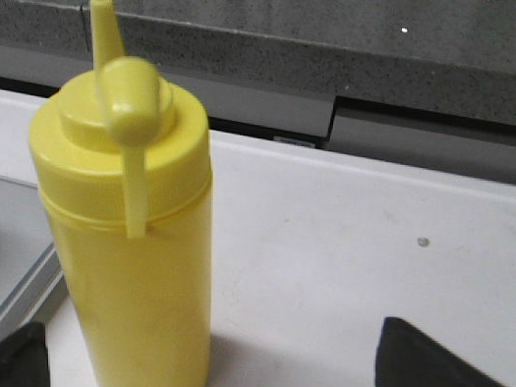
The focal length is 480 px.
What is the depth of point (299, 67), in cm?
38.3
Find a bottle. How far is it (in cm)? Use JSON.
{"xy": [121, 139], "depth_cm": 7.8}
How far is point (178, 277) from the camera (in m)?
0.180
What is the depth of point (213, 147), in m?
0.434
